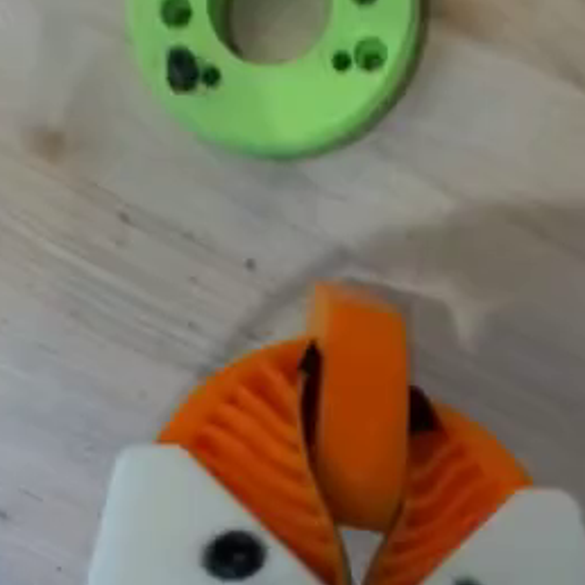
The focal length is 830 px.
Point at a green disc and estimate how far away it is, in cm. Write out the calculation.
Pixel: (275, 109)
Endpoints: (137, 53), (416, 53)
Size in the image = 416 - 137 = 279 px
Physical size ≈ 8.4 cm
Distance from the camera = focal length * physical size / size in the image = 830 * 8.4 / 279 = 25.0 cm
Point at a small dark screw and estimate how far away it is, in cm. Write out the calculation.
Pixel: (234, 554)
Endpoints: (205, 555), (264, 555)
Size in the image = 264 - 205 = 59 px
Physical size ≈ 1.0 cm
Distance from the camera = focal length * physical size / size in the image = 830 * 1.0 / 59 = 14.1 cm
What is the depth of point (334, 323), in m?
0.189
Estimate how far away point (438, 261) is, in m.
0.269
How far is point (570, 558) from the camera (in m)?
0.153
